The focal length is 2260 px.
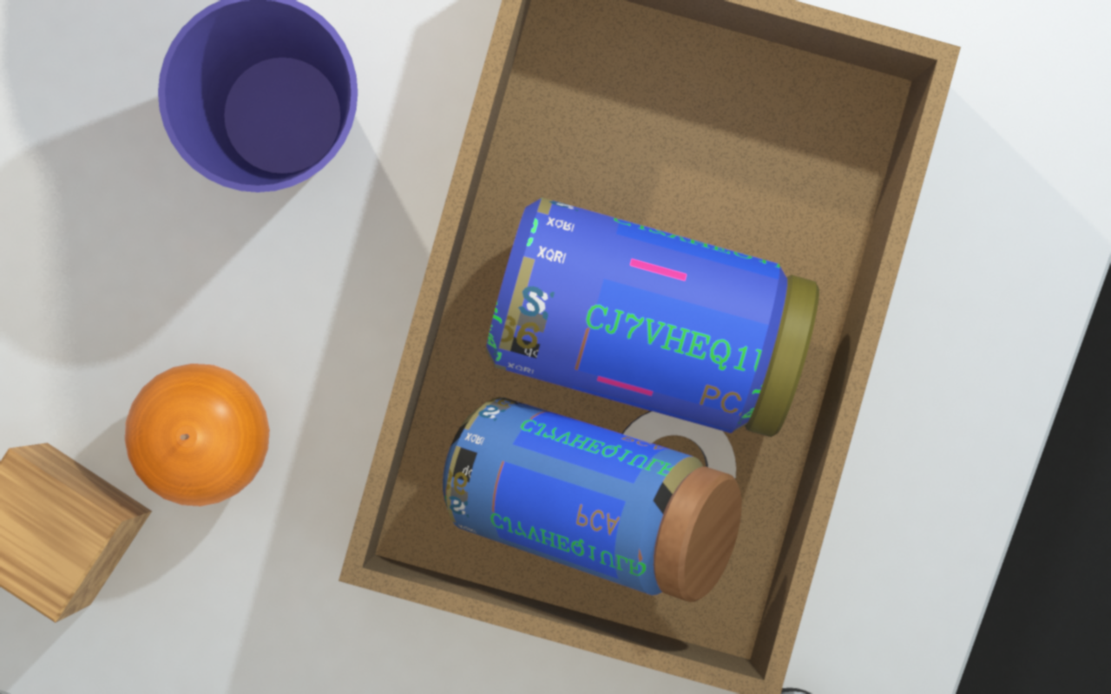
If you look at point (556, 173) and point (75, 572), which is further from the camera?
point (556, 173)

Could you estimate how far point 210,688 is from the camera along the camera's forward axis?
3.497ft

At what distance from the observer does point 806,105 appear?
1.066m

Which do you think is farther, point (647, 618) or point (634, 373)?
point (647, 618)

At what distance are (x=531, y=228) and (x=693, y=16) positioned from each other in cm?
14.3

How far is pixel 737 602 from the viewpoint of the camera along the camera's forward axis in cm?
106.3

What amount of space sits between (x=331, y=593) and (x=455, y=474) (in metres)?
0.104

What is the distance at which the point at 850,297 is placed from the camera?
1.065 meters

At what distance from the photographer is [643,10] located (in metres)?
1.066

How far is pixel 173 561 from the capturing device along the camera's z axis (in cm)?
106.7

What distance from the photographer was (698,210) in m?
1.065

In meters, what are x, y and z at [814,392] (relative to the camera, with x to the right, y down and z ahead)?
(0.122, 0.021, 1.064)

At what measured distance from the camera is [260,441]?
1026 mm

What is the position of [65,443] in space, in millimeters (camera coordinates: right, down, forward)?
(-231, 46, 1067)

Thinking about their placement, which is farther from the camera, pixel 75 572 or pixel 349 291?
pixel 349 291

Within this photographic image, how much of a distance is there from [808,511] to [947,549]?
0.100m

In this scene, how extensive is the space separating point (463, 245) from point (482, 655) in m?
0.194
